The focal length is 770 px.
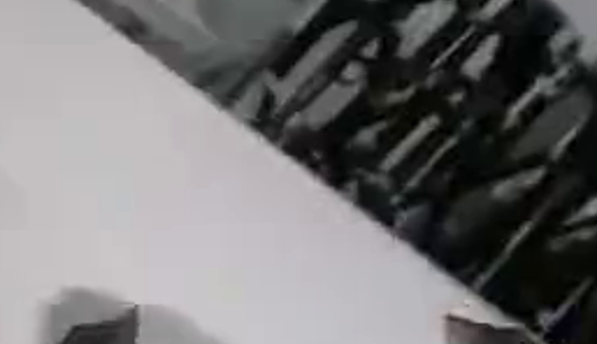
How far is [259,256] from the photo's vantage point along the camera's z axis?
0.490 metres

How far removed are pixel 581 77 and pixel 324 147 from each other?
673 mm

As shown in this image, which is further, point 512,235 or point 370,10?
point 512,235

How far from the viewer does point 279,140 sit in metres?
1.167

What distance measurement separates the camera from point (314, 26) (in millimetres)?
1288

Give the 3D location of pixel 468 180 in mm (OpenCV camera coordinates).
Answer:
(335, 15, 1559)

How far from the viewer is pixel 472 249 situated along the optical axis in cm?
151.5

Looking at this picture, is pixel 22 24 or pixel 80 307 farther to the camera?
pixel 22 24

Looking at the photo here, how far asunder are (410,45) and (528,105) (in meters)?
0.578

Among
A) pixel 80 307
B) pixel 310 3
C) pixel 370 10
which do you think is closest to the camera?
pixel 80 307

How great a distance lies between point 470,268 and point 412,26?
1.678 feet

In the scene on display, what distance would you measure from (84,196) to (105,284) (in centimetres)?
5.8

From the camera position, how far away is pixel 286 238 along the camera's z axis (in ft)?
1.788

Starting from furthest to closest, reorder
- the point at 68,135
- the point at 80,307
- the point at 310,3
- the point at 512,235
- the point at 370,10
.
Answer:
1. the point at 512,235
2. the point at 370,10
3. the point at 310,3
4. the point at 68,135
5. the point at 80,307

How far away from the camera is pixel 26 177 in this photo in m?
0.359

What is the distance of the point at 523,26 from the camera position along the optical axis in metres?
1.296

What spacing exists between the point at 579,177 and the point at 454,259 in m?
0.283

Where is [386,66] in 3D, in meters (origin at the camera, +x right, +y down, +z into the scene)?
(0.126, -0.154, 1.122)

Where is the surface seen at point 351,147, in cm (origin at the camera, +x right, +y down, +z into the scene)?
(8.7, -4.2, 129.8)

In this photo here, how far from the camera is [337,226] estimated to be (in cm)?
63.7

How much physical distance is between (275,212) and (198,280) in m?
0.149

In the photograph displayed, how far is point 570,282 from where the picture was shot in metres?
1.624

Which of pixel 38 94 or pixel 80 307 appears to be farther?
pixel 38 94
